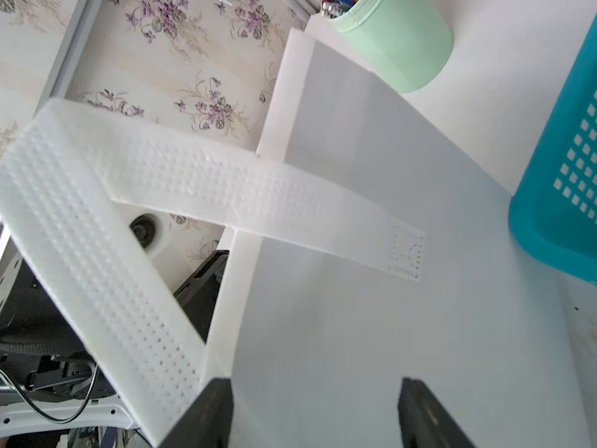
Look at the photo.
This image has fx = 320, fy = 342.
- gripper to the pencil cup move?? left right up down fwd back
(in m) Count right and down and forward as positive.
= (0.096, -0.102, 0.372)
